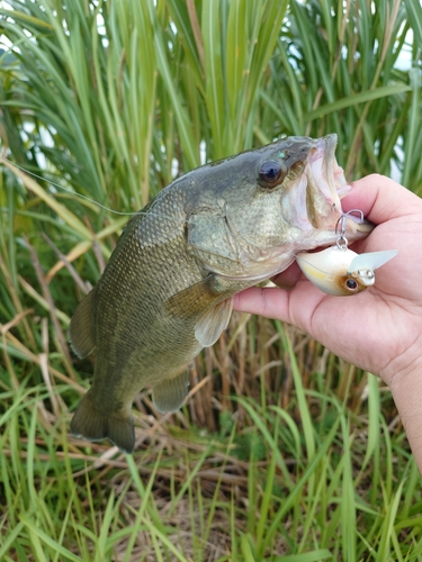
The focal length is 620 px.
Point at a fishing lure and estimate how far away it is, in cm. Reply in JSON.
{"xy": [342, 265], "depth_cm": 37.6}
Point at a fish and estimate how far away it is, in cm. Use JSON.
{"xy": [197, 271], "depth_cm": 42.1}
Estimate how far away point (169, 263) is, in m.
0.43
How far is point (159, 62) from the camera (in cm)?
50.0
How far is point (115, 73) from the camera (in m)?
0.55
